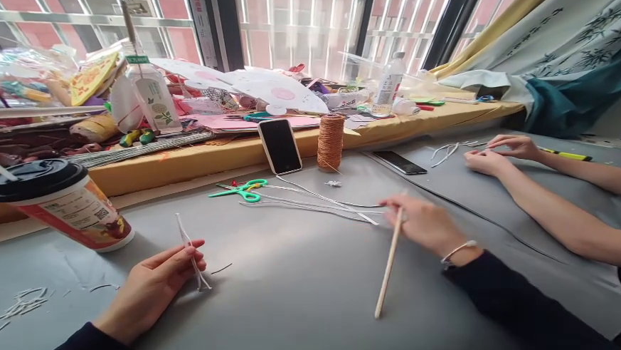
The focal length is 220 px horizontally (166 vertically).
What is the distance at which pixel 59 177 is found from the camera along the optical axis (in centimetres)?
26.4

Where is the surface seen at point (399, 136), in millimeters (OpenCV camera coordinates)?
(302, -176, 819)

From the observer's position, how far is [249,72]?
0.83 meters

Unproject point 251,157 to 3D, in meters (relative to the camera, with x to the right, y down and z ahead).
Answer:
(-0.154, -0.058, 0.576)

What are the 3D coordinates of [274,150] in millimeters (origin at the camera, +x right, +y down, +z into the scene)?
(-94, -81, 569)

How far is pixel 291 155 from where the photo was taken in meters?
0.60

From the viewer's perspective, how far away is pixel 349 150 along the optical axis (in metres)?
0.75

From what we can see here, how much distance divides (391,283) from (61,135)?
884 mm

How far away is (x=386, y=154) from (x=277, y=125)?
0.42 meters

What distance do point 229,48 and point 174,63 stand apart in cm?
34.9

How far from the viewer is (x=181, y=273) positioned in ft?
0.97

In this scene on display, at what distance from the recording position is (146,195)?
52.5 centimetres

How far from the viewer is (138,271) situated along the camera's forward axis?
243 mm

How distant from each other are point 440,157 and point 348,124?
0.35 meters

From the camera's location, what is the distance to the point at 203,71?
76.3 centimetres

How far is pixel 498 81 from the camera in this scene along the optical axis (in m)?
1.35
